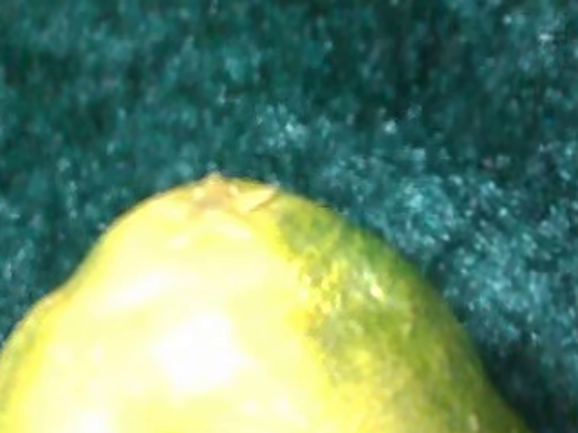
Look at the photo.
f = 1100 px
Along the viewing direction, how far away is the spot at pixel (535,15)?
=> 12.5 cm
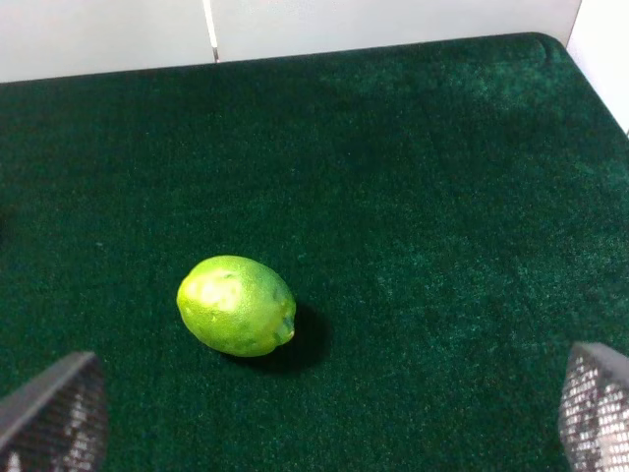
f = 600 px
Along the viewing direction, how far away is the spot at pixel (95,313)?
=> 44.8 cm
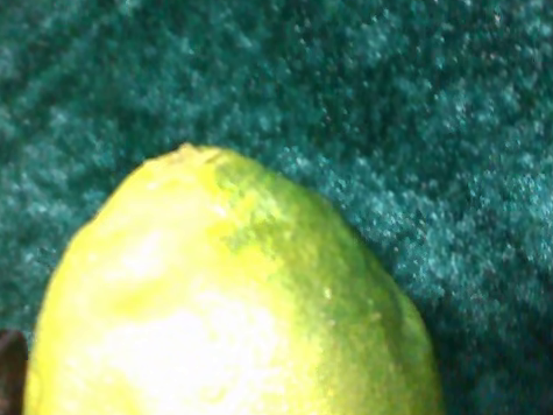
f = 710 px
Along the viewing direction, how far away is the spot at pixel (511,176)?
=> 13.0 cm
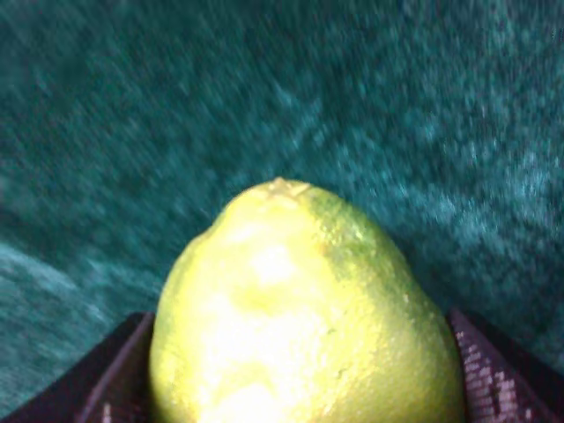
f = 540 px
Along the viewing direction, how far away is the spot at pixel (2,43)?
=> 20.1 cm
